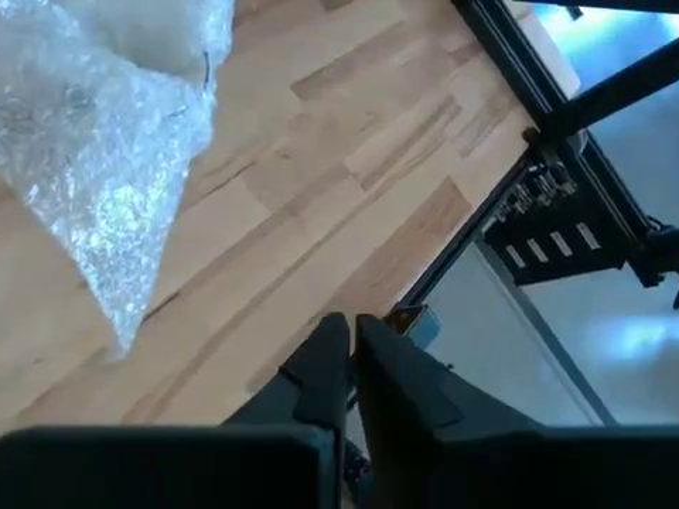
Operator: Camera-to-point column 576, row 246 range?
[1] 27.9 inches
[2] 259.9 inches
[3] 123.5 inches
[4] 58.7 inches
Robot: 1
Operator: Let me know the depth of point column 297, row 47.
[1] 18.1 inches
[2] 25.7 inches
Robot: 1
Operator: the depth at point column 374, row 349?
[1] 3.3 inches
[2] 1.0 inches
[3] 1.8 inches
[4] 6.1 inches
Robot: 1
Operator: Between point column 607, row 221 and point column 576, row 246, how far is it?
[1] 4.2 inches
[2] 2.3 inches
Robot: 2
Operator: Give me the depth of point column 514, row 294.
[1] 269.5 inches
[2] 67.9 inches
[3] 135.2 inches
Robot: 2
